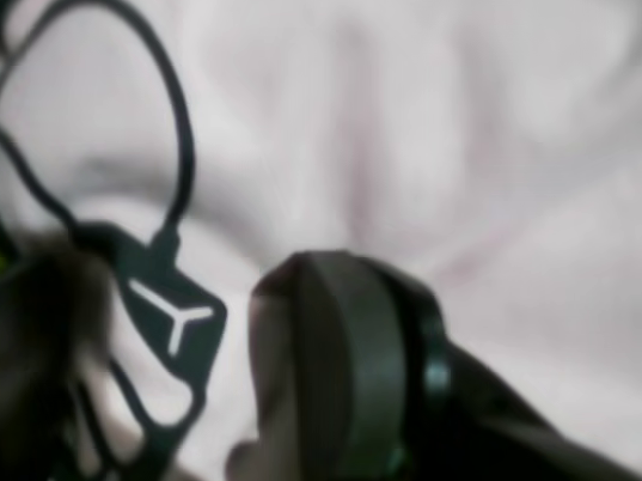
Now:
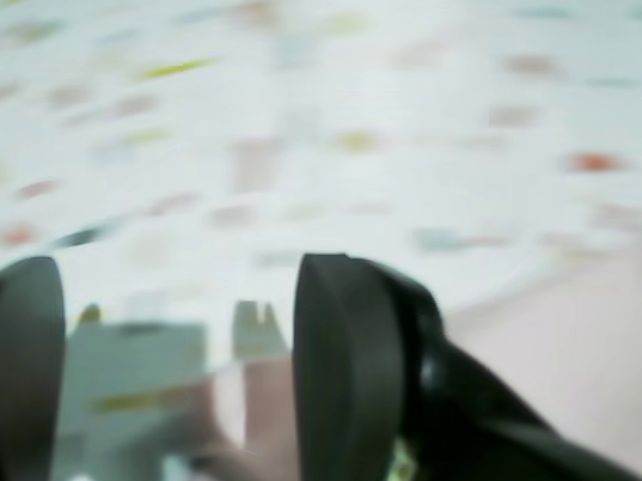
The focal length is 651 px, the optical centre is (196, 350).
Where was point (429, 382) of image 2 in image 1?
on the gripper
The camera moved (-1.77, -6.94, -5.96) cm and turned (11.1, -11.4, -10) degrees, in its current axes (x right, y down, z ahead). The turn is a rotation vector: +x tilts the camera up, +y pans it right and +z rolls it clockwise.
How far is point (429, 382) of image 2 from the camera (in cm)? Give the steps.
Match in image 1: it moves with the camera, so can't triangulate
Estimated depth: about 8.1 cm
